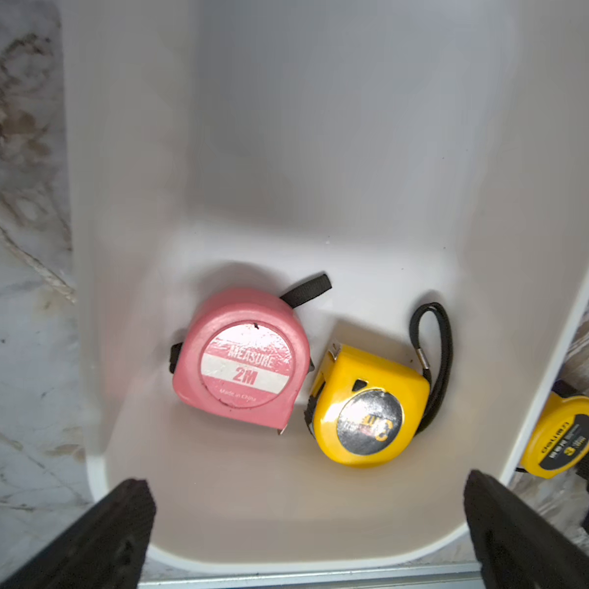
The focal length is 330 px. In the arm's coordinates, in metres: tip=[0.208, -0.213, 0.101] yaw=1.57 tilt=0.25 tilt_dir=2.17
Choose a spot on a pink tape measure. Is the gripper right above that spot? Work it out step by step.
Pink tape measure: pixel (240, 362)
Going straight down, the gripper lands at: (280, 376)
Error right in the picture ≈ -0.018 m
Error up in the picture ≈ 0.008 m
Picture right, in the arm's axes = (cos(yaw), sin(yaw)) = (cos(1.57), sin(1.57)) = (0.001, 1.000)
Picture up, in the arm's axes = (-sin(yaw), cos(yaw)) = (-1.000, 0.001)
Move = error right · picture right + error up · picture up = -0.018 · (0.001, 1.000) + 0.008 · (-1.000, 0.001) = (-0.008, -0.018) m
Target = tip + move = (0.208, -0.213) + (-0.008, -0.018) = (0.200, -0.231) m
Length of the move = √((-0.008)² + (-0.018)²) = 0.01970 m
Lined up (within 0.02 m)? 0.01970 < 0.02, so yes
